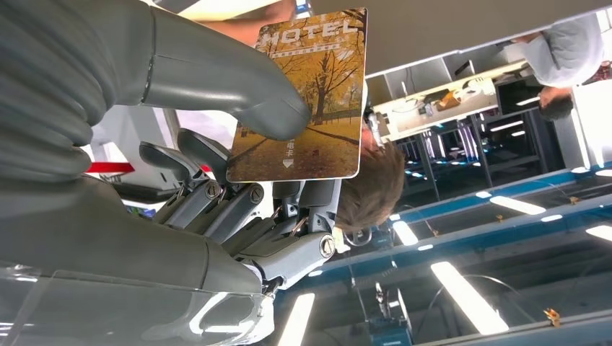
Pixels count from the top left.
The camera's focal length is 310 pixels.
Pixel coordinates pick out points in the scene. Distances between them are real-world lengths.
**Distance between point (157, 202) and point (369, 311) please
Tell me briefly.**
Estimated: 5.2 feet.

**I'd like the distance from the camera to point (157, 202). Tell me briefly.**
I'd say 4.1 feet.

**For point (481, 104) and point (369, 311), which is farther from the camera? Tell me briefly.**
That would be point (481, 104).

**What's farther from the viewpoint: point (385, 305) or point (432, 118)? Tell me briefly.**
Point (432, 118) is more distant.

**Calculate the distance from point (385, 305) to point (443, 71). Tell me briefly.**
Around 6.2 feet, point to point.

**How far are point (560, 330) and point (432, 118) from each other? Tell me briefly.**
It comes to 5.9 feet.

